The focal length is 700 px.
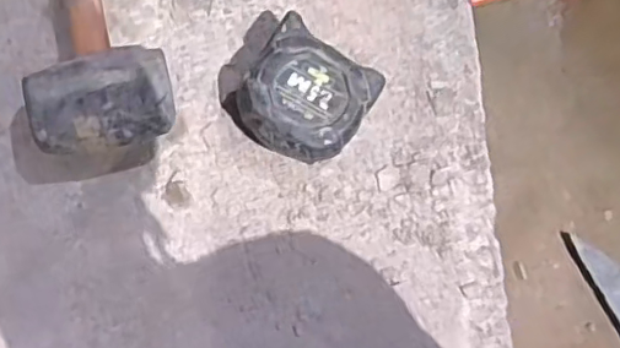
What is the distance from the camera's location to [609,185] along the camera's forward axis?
134.4cm

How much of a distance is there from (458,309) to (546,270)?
85.2 centimetres

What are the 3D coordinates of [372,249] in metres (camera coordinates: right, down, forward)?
(0.040, 0.052, 0.504)

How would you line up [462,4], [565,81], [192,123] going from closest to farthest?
[192,123] < [462,4] < [565,81]

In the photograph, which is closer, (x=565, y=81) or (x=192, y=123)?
(x=192, y=123)

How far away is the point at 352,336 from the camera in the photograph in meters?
0.493

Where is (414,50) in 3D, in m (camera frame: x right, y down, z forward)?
(0.073, -0.092, 0.532)

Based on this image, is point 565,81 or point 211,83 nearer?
point 211,83

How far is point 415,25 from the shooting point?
536mm

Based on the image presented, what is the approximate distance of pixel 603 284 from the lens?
1314mm

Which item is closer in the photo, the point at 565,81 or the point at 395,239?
the point at 395,239

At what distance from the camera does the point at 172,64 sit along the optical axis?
1.644 ft

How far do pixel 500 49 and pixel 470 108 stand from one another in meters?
0.865

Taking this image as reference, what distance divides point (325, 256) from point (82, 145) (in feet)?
0.604

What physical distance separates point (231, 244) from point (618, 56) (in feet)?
3.728

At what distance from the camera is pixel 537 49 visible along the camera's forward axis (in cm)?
137.1

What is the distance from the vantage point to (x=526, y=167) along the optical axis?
1.320 m

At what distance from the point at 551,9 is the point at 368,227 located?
104.8cm

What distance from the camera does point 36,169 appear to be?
47.3cm

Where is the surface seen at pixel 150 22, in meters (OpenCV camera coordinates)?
(-0.120, -0.113, 0.505)

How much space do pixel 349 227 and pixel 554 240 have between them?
902 millimetres

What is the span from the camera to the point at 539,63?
1.370m

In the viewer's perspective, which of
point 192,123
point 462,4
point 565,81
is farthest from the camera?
point 565,81
